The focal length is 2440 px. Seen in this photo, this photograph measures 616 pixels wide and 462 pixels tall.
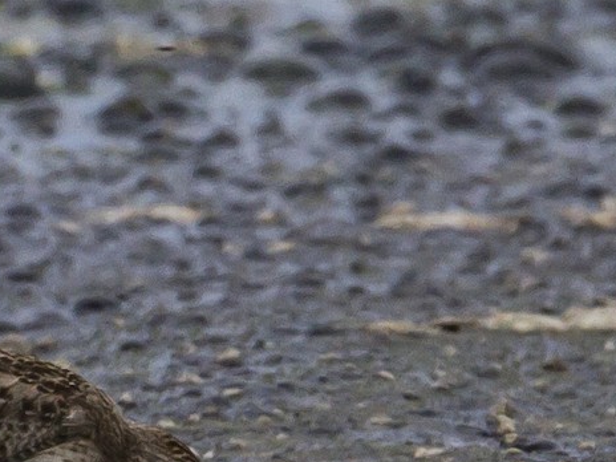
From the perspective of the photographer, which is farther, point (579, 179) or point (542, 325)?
point (579, 179)

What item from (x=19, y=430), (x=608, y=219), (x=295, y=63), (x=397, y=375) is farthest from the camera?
(x=295, y=63)

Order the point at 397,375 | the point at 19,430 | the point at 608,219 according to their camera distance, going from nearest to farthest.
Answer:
1. the point at 19,430
2. the point at 397,375
3. the point at 608,219

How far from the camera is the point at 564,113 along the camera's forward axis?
1348 centimetres

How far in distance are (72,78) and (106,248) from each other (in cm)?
263

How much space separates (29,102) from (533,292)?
3795mm

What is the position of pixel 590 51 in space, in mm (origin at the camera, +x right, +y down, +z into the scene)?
(1673, -1066, 14486)

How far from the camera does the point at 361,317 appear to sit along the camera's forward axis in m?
10.6

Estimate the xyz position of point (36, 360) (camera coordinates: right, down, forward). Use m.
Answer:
(-0.89, 0.43, 8.03)

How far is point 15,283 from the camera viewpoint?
11.1 m

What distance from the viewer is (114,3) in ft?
50.6

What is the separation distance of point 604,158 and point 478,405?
11.5ft

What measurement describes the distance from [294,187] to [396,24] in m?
2.63

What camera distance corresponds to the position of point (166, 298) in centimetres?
1086

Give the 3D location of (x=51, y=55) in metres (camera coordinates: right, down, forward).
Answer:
(-1.50, -1.03, 14.35)

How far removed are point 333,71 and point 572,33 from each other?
63.3 inches

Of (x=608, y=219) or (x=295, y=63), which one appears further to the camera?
(x=295, y=63)

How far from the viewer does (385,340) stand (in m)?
10.3

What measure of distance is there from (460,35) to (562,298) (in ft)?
12.9

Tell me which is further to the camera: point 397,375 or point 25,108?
point 25,108

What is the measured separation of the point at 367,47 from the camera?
47.1 ft

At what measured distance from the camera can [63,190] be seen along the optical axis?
1226 centimetres

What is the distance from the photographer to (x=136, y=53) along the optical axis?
47.1 ft
